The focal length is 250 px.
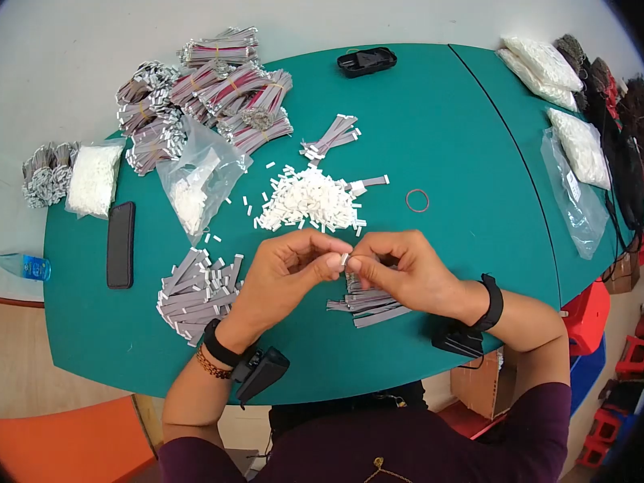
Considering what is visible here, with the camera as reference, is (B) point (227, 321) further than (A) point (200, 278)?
No

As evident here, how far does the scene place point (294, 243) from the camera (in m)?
0.230

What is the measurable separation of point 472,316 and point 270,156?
34.1 centimetres

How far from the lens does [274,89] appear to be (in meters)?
0.306

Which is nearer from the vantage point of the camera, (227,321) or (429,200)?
(227,321)

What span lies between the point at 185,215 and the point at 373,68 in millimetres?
405

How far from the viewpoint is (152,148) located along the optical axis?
32.9 centimetres

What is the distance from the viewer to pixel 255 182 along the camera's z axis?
1.138ft

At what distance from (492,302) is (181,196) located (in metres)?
0.438

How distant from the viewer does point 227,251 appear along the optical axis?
33.0 cm

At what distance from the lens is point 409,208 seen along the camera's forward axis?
1.057 ft

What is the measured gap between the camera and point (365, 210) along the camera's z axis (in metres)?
0.327

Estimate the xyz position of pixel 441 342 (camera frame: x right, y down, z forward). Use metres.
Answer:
(0.136, 0.113, 0.239)

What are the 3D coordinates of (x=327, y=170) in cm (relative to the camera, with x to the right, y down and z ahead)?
(0.9, -9.9, 33.9)

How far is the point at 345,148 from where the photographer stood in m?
0.342

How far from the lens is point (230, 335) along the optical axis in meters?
0.217

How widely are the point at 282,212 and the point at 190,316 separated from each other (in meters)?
0.193

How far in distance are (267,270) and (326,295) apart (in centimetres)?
11.2

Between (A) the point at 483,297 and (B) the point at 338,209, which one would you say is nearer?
(A) the point at 483,297

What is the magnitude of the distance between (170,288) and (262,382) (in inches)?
7.36

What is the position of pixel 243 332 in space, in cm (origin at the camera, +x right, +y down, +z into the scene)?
(-7.4, 8.8, 21.7)
